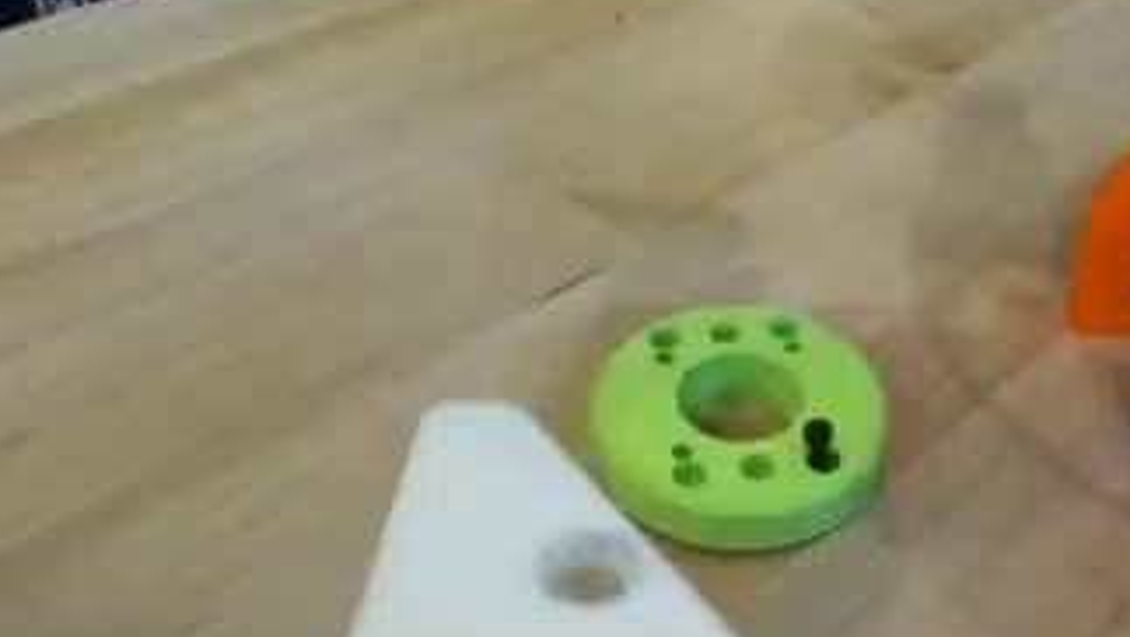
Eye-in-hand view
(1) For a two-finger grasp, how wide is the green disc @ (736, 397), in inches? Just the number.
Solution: 3.3
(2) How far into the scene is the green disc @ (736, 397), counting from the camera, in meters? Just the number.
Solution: 0.399
